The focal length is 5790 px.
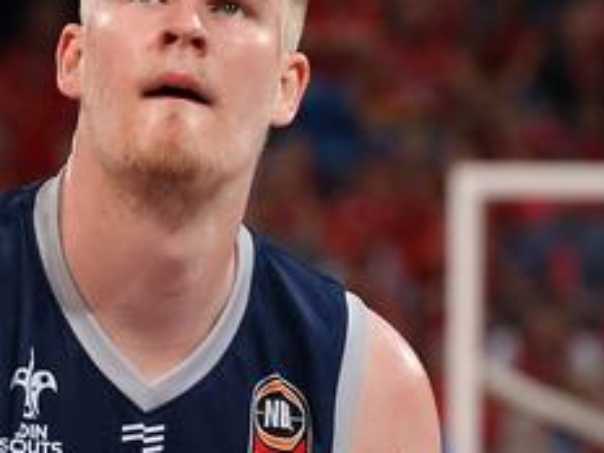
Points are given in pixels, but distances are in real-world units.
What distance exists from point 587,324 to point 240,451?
17383 millimetres

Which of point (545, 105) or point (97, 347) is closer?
point (97, 347)

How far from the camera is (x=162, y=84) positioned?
6.73 metres

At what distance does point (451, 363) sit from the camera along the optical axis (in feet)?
65.2

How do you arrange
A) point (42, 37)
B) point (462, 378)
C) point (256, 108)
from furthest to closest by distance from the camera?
point (42, 37) → point (462, 378) → point (256, 108)

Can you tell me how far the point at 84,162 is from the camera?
23.1 ft

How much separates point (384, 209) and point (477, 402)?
633 cm

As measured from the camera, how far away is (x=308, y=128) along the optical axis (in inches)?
1124

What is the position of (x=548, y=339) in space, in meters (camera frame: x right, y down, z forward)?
(1.00, 0.46, 23.63)

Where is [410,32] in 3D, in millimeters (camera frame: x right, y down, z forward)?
(539, -969, 28947)

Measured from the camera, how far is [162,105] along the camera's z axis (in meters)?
6.72

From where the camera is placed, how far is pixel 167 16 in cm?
679

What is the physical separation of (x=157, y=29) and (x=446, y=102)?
69.4ft

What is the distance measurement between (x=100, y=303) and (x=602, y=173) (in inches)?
511

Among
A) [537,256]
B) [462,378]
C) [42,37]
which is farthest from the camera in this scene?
[42,37]

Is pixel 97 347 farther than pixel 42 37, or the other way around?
pixel 42 37

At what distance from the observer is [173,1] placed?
681 cm

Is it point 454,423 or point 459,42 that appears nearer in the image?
point 454,423

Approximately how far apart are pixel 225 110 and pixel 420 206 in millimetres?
19623

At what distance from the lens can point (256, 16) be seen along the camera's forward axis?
6.92 meters

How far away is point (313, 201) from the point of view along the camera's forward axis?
86.4ft

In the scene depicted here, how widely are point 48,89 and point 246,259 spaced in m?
23.2

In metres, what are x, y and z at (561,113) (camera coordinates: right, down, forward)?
(1.27, -0.55, 28.37)
